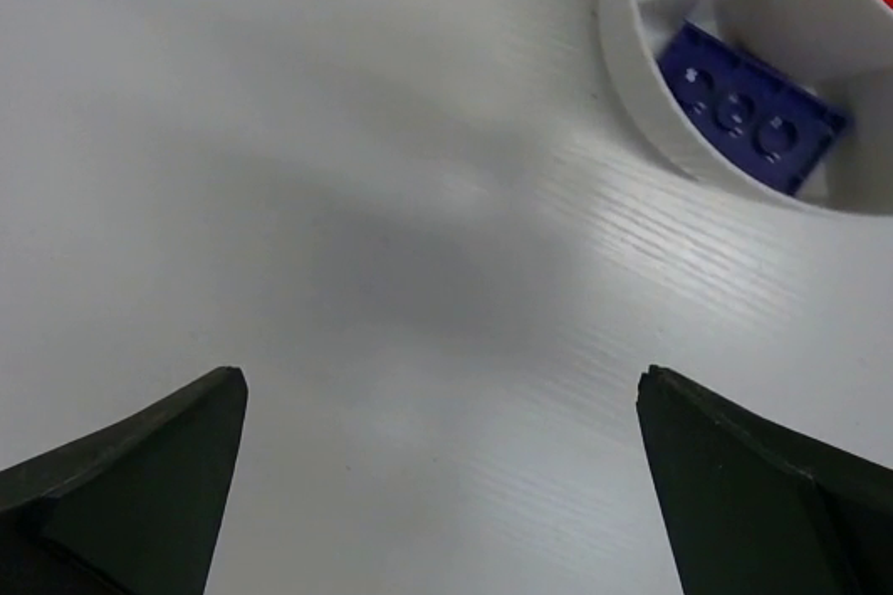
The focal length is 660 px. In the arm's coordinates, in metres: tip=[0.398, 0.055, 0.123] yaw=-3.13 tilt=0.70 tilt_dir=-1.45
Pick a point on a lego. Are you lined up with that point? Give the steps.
Lego: at (759, 118)
Going straight down, the gripper lands at: (474, 283)
Gap right in the picture: about 0.099 m
Gap up in the picture: about 0.064 m
Picture right, in the arm's axes = (cos(yaw), sin(yaw)) = (cos(-3.13), sin(-3.13)) = (-1.000, -0.012)
Picture up, in the arm's axes = (-sin(yaw), cos(yaw)) = (0.012, -1.000)
Move = gap right * picture right + gap up * picture up = 0.099 * (-1.000, -0.012) + 0.064 * (0.012, -1.000) = (-0.098, -0.065) m
Target = tip + move = (0.398, 0.055) + (-0.098, -0.065) = (0.300, -0.010) m
Distance to move = sqrt((-0.098)^2 + (-0.065)^2) = 0.118 m
Lined up (within 0.02 m)? 0.118 >= 0.02, so no
